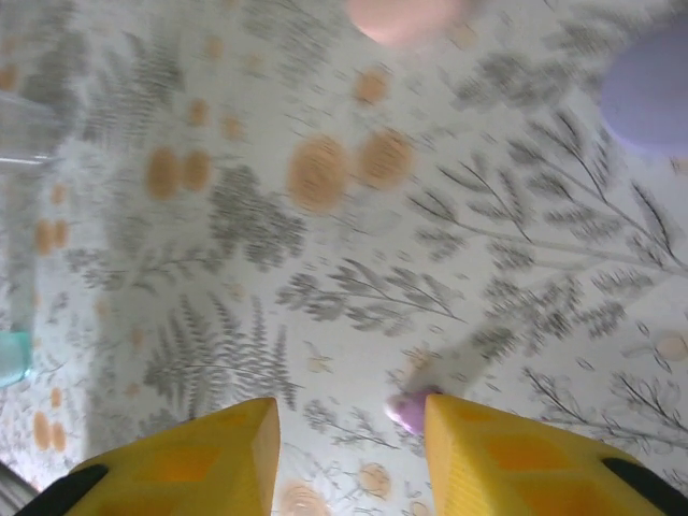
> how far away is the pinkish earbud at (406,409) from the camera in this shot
Around 0.190m.
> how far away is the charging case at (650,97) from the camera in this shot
Around 0.126m.
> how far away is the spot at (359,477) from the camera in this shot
Around 0.217m.
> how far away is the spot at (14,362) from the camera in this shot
Around 0.441m.
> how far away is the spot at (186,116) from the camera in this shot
Around 0.295m.
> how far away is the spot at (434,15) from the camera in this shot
Around 0.174m.
